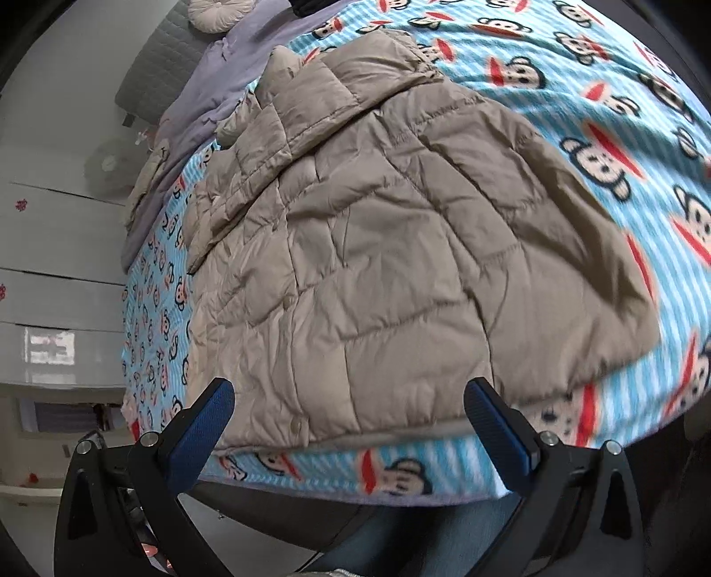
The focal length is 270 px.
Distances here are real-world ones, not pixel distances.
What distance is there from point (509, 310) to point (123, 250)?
59.94 inches

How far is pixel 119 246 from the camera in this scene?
5.329ft

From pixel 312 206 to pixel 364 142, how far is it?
0.09m

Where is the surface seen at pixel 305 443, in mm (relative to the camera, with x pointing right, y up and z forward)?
(-36, -120, 208)

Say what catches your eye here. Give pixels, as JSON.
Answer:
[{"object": "grey duvet", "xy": [208, 80]}, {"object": "round cushion", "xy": [213, 13]}]

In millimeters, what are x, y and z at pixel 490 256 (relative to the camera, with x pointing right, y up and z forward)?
(94, 31, 162)

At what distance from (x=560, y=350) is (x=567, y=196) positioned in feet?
0.33

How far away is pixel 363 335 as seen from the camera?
0.20 metres

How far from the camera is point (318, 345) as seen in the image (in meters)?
0.22

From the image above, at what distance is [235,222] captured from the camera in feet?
1.27

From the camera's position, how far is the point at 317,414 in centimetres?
20.7

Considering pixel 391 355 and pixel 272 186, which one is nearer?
pixel 391 355

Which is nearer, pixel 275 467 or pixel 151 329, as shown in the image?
pixel 275 467

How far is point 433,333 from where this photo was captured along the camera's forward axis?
16.6 cm

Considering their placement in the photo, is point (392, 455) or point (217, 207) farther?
point (217, 207)

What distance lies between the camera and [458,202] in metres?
0.18

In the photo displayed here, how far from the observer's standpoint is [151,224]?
0.86 meters
